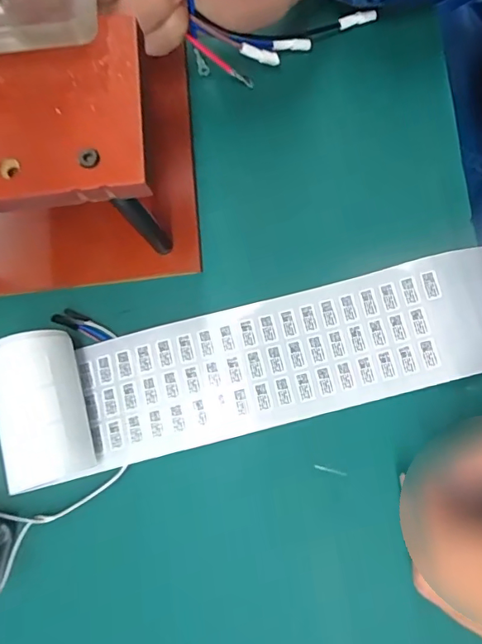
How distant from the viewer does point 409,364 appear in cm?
24.0

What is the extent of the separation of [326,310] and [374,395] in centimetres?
5.1

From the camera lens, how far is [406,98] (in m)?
0.281

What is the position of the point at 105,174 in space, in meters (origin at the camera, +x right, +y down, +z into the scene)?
(-0.046, -0.052, 0.181)

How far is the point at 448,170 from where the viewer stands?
0.266m

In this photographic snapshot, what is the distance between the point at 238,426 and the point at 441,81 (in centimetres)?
23.1

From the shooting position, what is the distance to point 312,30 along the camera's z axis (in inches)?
11.00

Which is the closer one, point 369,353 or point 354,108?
point 369,353

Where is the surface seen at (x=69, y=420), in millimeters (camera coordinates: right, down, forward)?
(-76, 46, 234)

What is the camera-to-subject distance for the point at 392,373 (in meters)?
0.242

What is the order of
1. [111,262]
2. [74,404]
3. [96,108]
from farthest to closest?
[111,262] → [74,404] → [96,108]

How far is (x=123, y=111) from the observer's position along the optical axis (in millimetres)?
186

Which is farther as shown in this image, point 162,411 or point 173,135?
point 173,135

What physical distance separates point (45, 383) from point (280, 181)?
0.538ft

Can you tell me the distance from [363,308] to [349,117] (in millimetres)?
120

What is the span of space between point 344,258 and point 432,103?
0.365ft

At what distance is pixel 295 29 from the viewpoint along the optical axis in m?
0.276

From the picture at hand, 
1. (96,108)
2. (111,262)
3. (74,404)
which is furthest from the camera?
(111,262)

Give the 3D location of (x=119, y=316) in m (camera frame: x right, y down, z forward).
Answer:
(-0.062, -0.002, 0.270)

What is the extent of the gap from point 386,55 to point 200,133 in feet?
0.396

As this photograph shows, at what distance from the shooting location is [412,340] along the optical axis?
242mm

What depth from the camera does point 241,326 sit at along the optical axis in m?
0.258

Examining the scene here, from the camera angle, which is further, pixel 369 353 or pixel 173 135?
pixel 173 135
